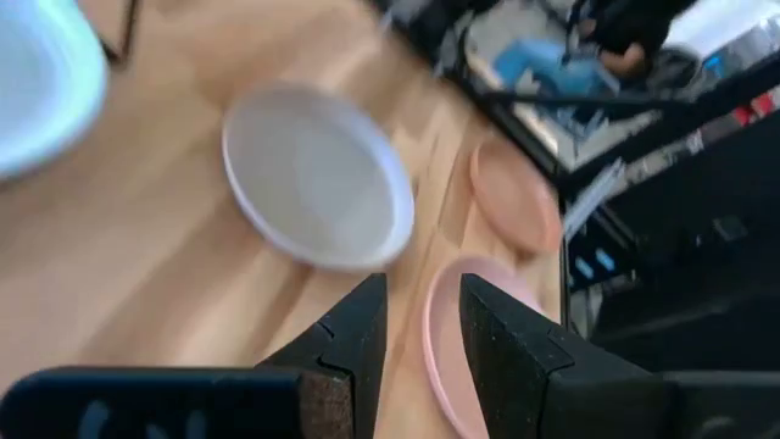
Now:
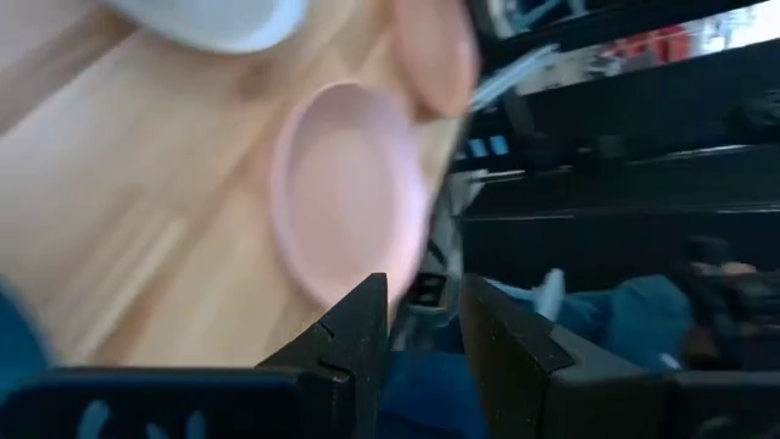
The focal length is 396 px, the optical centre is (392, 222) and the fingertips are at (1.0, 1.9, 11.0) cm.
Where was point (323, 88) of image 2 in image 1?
[441, 268]
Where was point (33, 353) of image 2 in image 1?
out of view
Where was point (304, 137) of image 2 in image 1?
[436, 312]
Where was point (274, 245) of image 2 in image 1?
[438, 405]
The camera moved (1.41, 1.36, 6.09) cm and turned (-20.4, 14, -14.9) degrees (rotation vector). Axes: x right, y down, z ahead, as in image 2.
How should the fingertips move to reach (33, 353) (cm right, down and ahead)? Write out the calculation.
Same point in image 1: out of view, so can't triangulate
Estimated depth ≈ 17.4 cm
Right of the camera ≈ -16.0 cm
Down from the camera ≈ 5.8 cm
Offset = (right, down, depth) − fingertips = (-16.0, 5.8, 17.4) − (1.0, 1.9, 11.0) = (-17.0, 3.9, 6.4) cm
Is that point where the fingertips would close? no
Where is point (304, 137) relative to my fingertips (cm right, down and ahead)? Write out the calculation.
Same point in image 1: (436, 312)
Lens distortion: small
With the camera's turn undone = (436, 312) rotated by (20.4, -14, 14.9) degrees = (333, 166)
Shift in x = 333 − 304 = 29 px
Pixels from centre = 333 − 392 = -59 px
Depth = (focal length × move right − pixels from centre × move ahead) ÷ shift = (396 × 1.41 − (-59) × 6.09) ÷ 29 = (558.36 − (-359.31)) ÷ 29 = 917.67 ÷ 29 = 31.6 cm
Right of the camera = (x − centre x) × depth ÷ focal length = (304 − 392) × 31.6 ÷ 396 = -7.0 cm
Down from the camera = (y − centre y) × depth ÷ focal length = (137 − 222) × 31.6 ÷ 396 = -6.8 cm
Offset = (right, down, depth) − fingertips = (-7.0, -6.8, 31.6) − (1.0, 1.9, 11.0) = (-8.0, -8.7, 20.6) cm
Is that point where the fingertips would close? no
